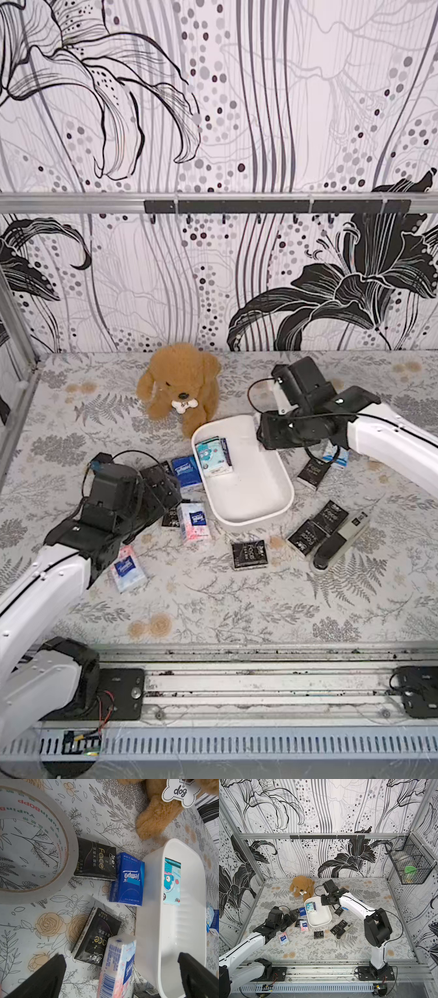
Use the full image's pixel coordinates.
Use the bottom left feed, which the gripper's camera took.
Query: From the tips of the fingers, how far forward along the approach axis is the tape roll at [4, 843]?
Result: ~7 centimeters.
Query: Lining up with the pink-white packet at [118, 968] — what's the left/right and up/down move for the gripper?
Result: Left: 0 centimeters, down: 6 centimeters.
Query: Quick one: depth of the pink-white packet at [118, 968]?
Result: ~15 centimeters.
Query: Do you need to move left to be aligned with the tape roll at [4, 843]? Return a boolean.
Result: True
